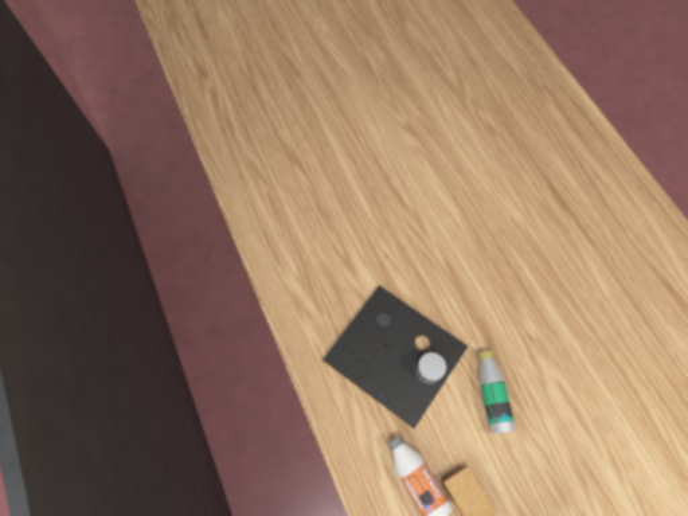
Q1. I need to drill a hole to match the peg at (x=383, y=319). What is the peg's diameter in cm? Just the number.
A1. 2.8

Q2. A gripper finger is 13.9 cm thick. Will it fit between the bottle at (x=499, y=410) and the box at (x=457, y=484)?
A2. no

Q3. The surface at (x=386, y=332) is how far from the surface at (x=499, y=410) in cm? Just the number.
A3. 24.7

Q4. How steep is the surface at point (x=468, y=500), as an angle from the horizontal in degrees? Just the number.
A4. 0

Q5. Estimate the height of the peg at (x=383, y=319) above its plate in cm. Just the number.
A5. 0.7

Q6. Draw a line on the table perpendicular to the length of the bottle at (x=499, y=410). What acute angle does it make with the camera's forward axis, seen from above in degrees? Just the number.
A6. 83

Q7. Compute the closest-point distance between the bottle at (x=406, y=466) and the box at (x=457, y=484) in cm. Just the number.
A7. 0.9

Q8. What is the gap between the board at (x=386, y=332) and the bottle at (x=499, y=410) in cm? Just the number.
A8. 2.2

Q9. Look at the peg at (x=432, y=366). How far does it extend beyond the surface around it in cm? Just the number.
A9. 4.0

